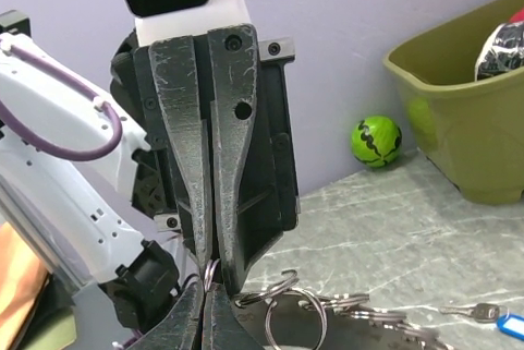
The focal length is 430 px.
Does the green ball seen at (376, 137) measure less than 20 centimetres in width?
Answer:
Yep
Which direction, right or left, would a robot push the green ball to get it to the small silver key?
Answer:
right
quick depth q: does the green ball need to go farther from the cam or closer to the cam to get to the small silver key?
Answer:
closer
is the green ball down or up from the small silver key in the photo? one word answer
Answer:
up
